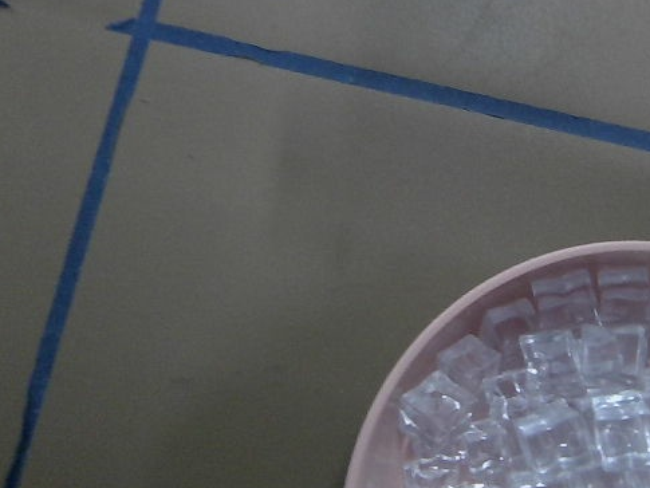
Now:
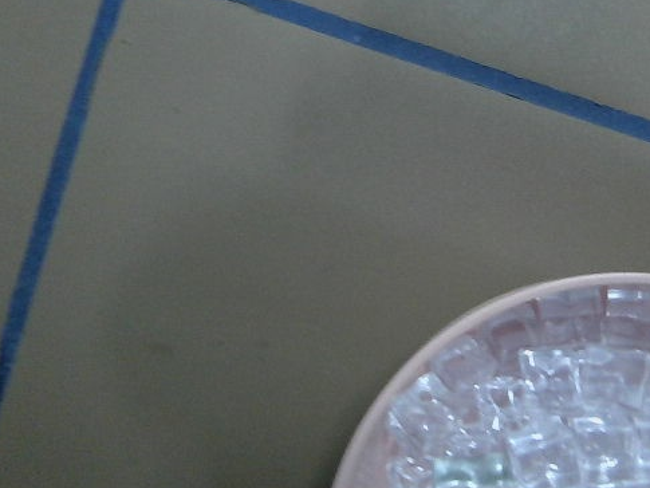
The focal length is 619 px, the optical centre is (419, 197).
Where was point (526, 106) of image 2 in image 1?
[508, 125]
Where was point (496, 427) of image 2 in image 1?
[505, 416]
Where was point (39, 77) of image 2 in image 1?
[68, 137]
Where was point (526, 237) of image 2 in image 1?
[521, 246]
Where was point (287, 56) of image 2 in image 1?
[289, 100]
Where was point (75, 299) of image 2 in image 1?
[103, 340]
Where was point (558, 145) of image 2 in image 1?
[542, 158]
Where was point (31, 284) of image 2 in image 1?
[62, 329]
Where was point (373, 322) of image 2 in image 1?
[384, 339]
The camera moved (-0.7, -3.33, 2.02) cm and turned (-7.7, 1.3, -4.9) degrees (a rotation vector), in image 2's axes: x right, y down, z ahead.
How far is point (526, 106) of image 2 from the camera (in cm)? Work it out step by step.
In image 1: (508, 125)
Lens distortion: small
With the camera's turn undone = (508, 125) rotated by (7.7, -1.3, 4.9) degrees = (505, 47)
Disparity in y = 47 − 106 = -59 px
Pixels from centre = 47 − 197 = -150 px
Depth = (focal length × move down − pixels from centre × move ahead) ÷ disparity = (619 × (-3.33) − (-150) × 2.02) ÷ (-59) = (-2061.27 − (-303)) ÷ (-59) = -1758.27 ÷ (-59) = 29.8 cm
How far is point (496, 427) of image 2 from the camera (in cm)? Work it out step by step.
In image 1: (505, 416)
Lens distortion: small
With the camera's turn undone = (505, 416) rotated by (7.7, -1.3, 4.9) degrees = (473, 331)
Disparity in y = 331 − 427 = -96 px
Pixels from centre = 331 − 197 = 134 px
Depth = (focal length × move down − pixels from centre × move ahead) ÷ disparity = (619 × (-3.33) − 134 × 2.02) ÷ (-96) = (-2061.27 − 270.68) ÷ (-96) = -2331.95 ÷ (-96) = 24.3 cm
